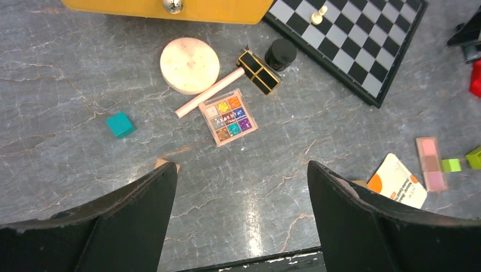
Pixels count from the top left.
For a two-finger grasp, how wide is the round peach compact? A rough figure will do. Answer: I'd say 0.09 meters.
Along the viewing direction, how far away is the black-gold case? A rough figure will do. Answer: Close to 0.39 meters.
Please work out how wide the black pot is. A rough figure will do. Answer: That'd be about 0.05 meters.
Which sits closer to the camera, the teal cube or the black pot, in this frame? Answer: The teal cube is the nearer one.
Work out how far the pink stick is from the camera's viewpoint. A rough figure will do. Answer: Around 0.37 meters.
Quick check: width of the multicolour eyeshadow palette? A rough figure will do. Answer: Something like 0.07 meters.
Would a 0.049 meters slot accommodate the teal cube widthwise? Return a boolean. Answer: True
